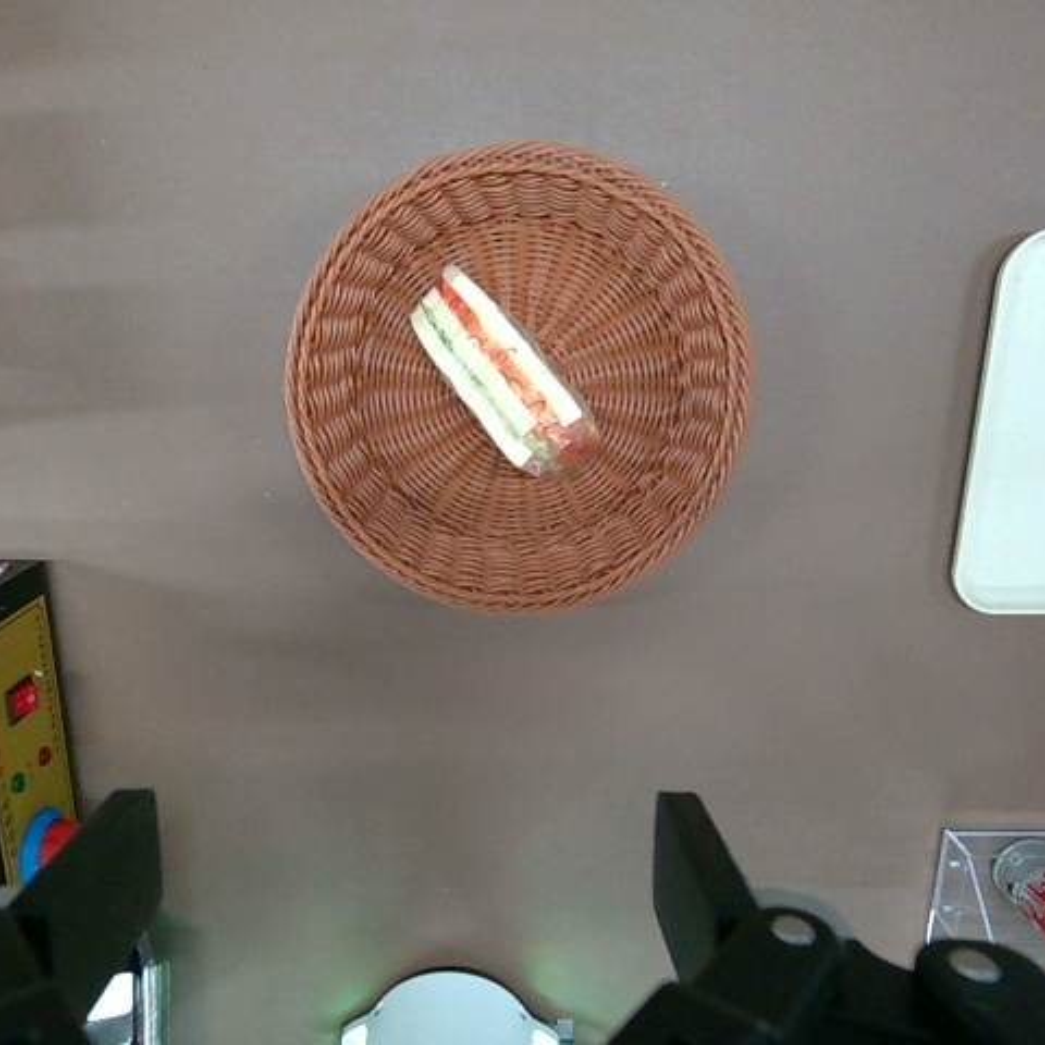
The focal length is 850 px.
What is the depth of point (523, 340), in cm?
48.9
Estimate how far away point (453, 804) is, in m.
0.68
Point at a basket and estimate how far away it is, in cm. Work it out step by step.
Position in the image: (362, 262)
Edges: (414, 589), (624, 169)
Apparent span = √((624 − 414)² + (589 − 169)²) = 470 px
True span ≈ 29.3 cm
Distance from the camera = focal length × true span / apparent span = 850 × 29.3 / 470 = 53.0 cm
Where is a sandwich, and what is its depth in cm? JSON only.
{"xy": [503, 401], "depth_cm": 48.2}
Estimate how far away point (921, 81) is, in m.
0.53
